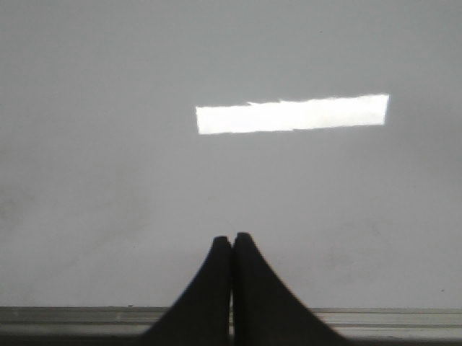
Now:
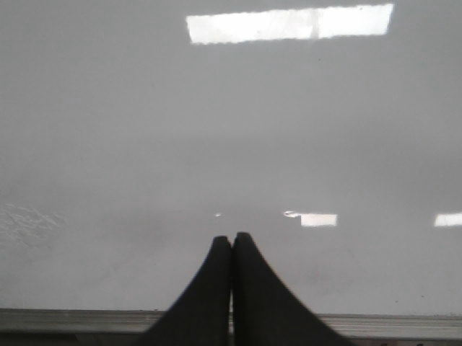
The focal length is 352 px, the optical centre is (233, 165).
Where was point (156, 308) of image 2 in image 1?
[130, 304]
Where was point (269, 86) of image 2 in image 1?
[269, 57]
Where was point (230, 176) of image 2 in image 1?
[227, 145]
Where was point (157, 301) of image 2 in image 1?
[131, 295]
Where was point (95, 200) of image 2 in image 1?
[72, 174]
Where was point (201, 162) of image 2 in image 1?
[194, 131]
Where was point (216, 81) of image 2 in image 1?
[213, 53]
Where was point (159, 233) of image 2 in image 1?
[141, 209]
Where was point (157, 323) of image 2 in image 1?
on the gripper
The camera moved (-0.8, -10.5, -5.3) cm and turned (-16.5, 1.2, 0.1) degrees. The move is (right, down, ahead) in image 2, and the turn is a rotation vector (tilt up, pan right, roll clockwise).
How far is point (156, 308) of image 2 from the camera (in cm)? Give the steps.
Match in image 1: (130, 304)
Lens distortion: small
Without the rotation = (130, 304) rotated by (16.5, -1.2, -0.1) degrees = (129, 197)
Parallax in y = 197 − 308 = -111 px
Pixels from centre = 197 − 165 = 32 px
Depth = (focal length × move down − pixels from centre × move ahead) / parallax = (352 × (-10.5) − 32 × (-5.3)) / (-111) = (-3696 − (-169.6)) / (-111) = -3526.4 / (-111) = 31.8 cm
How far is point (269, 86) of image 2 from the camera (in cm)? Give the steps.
Match in image 1: (269, 57)
Lens distortion: small
Without the rotation = (269, 57) rotated by (16.5, -1.2, -0.1) degrees = (266, -68)
Parallax in y = -68 − 86 = -154 px
Pixels from centre = -68 − 165 = -233 px
Depth = (focal length × move down − pixels from centre × move ahead) / parallax = (352 × (-10.5) − (-233) × (-5.3)) / (-154) = (-3696 − 1234.9) / (-154) = -4930.9 / (-154) = 32.0 cm
